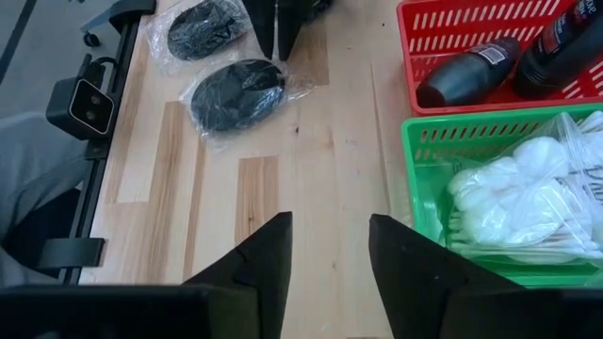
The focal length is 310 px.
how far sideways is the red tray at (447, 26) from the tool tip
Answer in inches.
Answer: right: 4.8 in
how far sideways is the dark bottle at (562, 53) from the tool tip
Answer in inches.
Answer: right: 6.9 in
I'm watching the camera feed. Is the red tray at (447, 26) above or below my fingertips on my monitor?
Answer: above
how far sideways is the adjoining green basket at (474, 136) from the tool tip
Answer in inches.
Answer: right: 4.7 in
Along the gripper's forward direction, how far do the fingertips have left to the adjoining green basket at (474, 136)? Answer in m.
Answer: 0.128 m
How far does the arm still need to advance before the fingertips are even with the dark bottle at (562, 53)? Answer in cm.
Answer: 13.8 cm
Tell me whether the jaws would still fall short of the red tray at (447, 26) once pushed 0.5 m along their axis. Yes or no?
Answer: no
